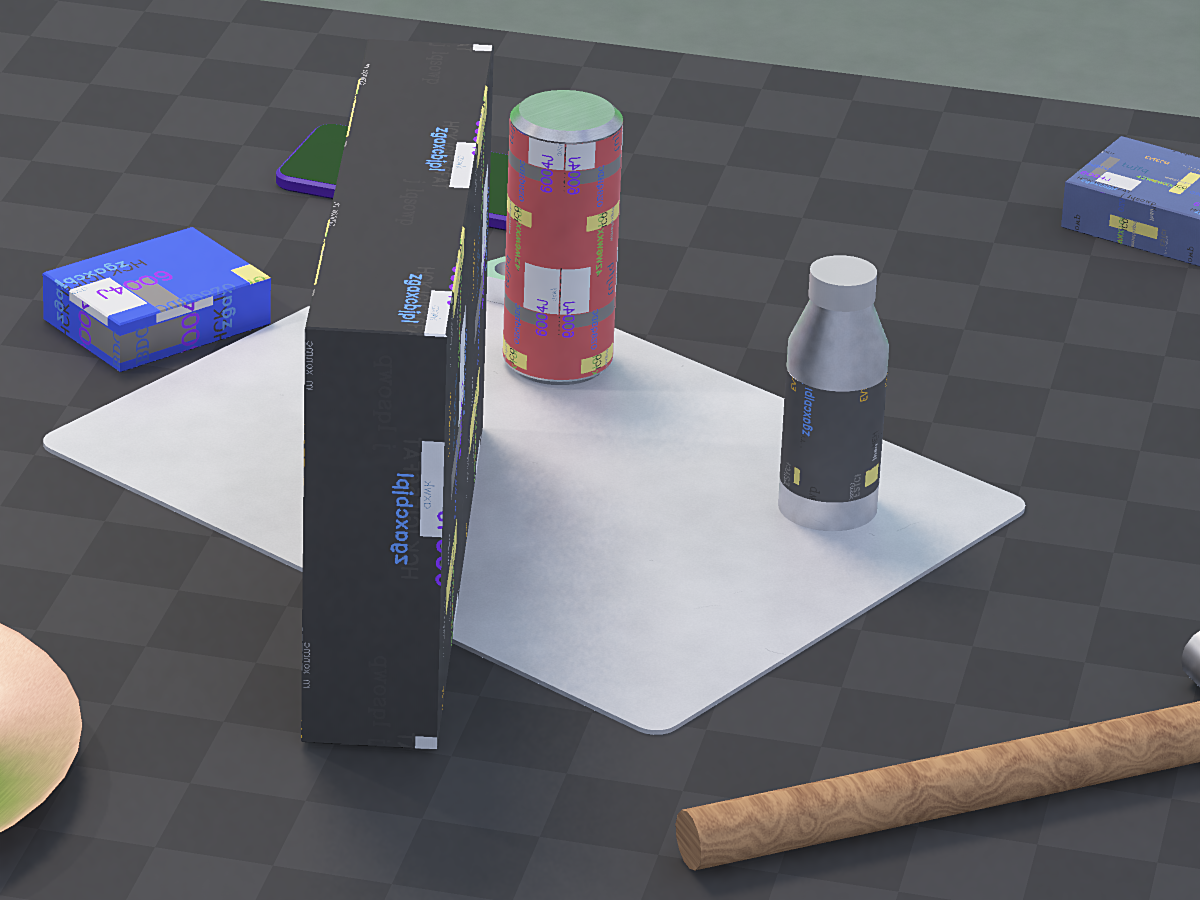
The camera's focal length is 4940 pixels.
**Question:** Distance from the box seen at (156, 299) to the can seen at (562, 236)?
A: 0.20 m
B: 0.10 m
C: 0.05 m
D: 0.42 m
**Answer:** A: 0.20 m

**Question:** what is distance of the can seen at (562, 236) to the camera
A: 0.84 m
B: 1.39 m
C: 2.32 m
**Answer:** C: 2.32 m

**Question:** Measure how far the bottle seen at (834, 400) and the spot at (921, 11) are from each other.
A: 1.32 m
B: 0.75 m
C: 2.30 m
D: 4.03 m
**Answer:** C: 2.30 m

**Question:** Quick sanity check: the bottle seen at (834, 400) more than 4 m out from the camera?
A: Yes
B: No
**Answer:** B: No

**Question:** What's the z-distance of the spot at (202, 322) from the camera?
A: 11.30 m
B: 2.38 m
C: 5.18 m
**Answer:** B: 2.38 m

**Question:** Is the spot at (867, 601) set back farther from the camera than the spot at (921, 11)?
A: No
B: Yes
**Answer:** A: No

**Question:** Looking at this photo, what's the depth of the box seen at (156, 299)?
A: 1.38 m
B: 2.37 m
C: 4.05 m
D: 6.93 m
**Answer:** B: 2.37 m

